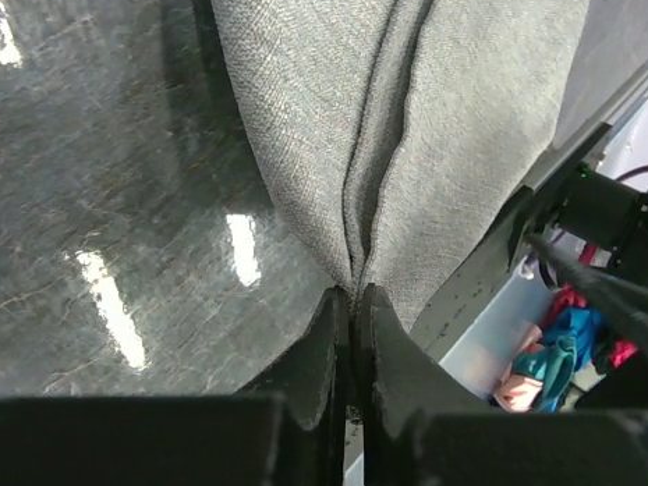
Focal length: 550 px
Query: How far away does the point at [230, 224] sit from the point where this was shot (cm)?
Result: 17.0 centimetres
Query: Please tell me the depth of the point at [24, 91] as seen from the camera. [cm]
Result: 10.5 centimetres
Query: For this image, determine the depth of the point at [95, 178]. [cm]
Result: 12.6 centimetres
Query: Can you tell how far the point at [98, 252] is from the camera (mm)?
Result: 137 millimetres
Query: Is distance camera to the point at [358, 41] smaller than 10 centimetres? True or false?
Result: False
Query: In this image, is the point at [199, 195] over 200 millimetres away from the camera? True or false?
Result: False
